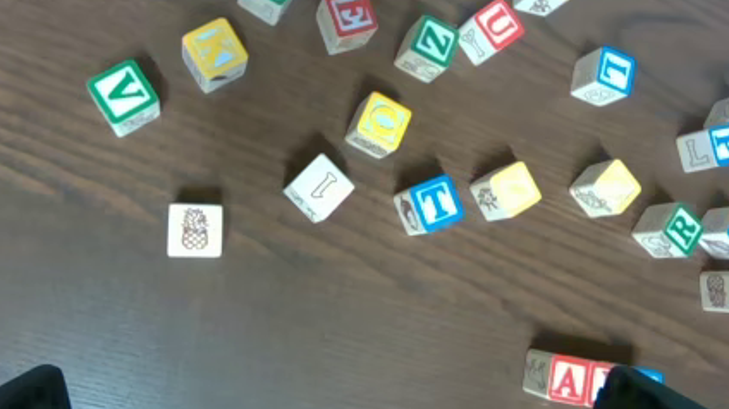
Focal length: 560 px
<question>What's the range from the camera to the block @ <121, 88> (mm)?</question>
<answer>322 millimetres</answer>
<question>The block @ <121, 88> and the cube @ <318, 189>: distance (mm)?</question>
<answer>130 millimetres</answer>
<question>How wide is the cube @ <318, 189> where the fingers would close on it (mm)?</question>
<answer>33 millimetres</answer>
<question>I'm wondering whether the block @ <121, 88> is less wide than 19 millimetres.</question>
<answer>no</answer>
